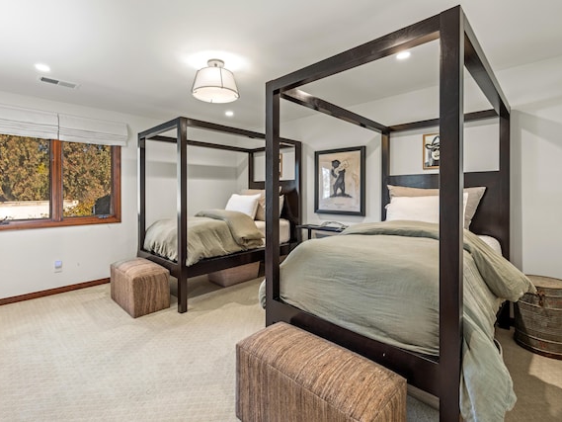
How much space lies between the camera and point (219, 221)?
141 inches

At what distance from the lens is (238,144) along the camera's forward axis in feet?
18.1

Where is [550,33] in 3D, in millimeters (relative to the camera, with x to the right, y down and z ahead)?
(1938, -1279, 2202)

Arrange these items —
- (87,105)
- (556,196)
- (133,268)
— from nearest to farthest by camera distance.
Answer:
(556,196), (133,268), (87,105)

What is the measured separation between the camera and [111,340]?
2435mm

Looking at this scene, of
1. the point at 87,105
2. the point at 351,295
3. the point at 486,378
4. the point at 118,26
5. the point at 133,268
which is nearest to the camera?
the point at 486,378

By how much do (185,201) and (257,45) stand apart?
1.60 meters

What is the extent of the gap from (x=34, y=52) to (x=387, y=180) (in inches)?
141

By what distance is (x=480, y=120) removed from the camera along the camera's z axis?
9.72 ft

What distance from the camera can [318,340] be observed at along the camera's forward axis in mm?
1568

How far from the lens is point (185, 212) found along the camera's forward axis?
3018mm

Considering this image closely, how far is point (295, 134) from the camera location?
15.1ft

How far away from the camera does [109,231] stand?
4.03 m

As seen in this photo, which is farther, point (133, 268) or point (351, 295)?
point (133, 268)

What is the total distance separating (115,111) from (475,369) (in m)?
4.56

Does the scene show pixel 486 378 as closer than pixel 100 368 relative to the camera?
Yes

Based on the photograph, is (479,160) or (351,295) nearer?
(351,295)

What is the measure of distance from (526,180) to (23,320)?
488cm

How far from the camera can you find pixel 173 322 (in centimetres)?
279

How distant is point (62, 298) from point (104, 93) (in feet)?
7.93

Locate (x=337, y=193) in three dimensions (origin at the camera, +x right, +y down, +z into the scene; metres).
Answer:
(0.76, -0.24, 4.08)

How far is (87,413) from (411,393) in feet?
6.31

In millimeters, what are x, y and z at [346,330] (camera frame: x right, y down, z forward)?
(351, 646, 1620)
